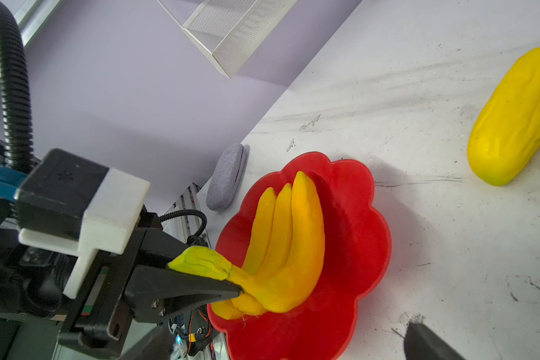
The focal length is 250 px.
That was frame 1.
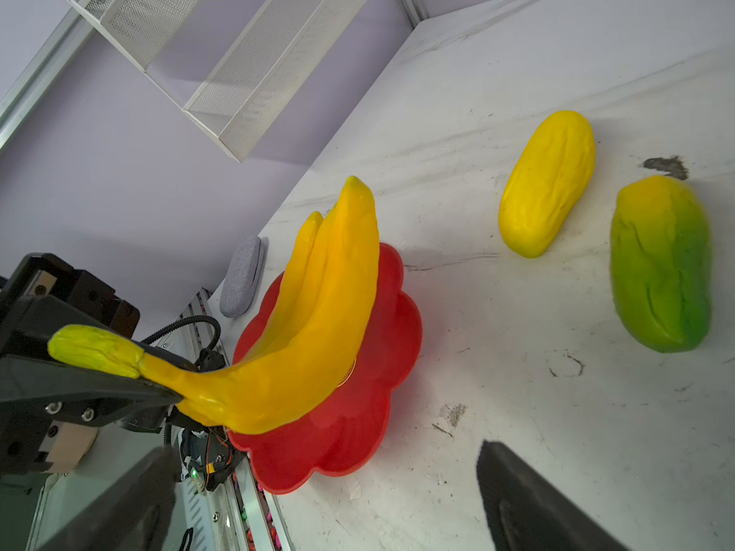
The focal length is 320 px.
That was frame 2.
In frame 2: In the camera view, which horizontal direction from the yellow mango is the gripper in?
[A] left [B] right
[A]
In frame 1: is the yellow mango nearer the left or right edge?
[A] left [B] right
[B]
